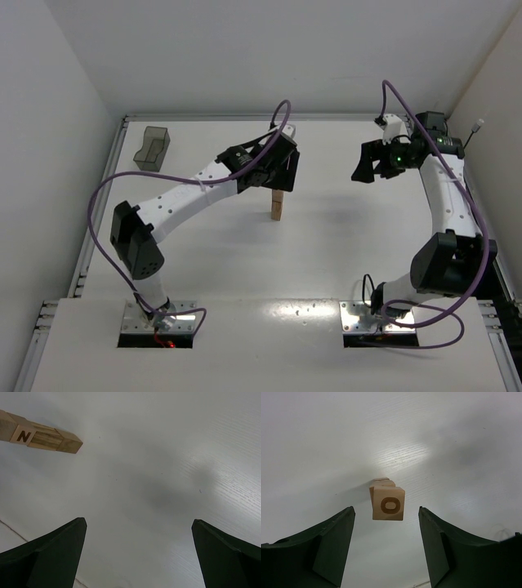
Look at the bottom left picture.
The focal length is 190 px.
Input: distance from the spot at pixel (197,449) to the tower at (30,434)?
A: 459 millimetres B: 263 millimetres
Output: B: 263 millimetres
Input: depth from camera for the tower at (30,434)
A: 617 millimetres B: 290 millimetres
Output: B: 290 millimetres
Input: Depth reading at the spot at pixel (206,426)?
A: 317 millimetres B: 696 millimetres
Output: A: 317 millimetres
